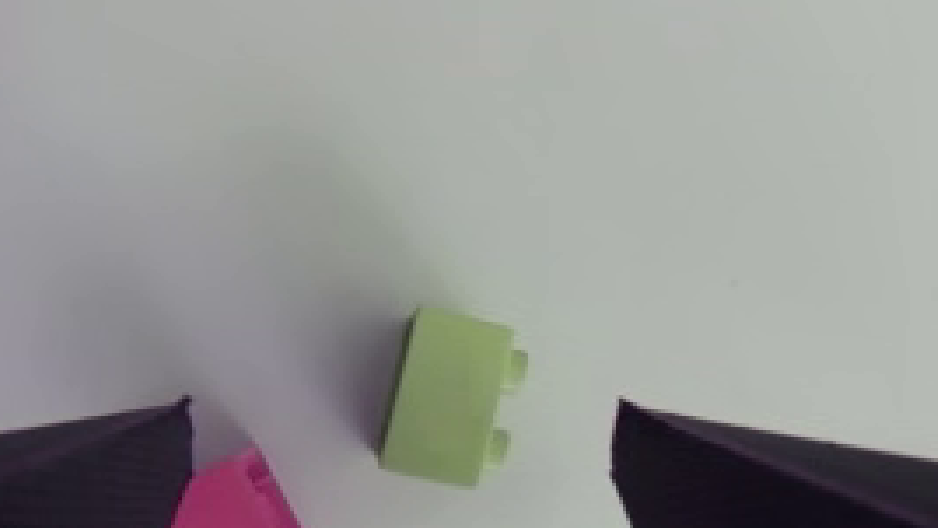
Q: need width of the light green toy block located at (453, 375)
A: approximately 1.8 centimetres
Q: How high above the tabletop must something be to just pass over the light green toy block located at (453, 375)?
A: approximately 3.1 centimetres
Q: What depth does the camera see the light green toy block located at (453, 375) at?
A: approximately 14.5 centimetres
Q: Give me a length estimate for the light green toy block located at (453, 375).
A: approximately 3.0 centimetres
